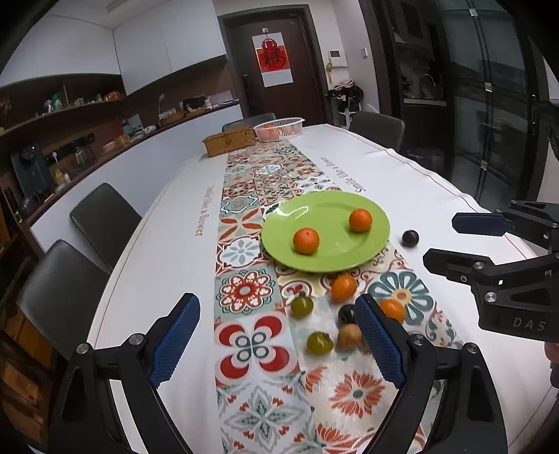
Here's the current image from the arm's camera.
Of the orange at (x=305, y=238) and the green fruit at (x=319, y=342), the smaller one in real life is the green fruit.
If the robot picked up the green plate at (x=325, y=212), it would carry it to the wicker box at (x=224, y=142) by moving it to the left in the frame.
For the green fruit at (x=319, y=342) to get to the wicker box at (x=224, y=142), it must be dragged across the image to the left.
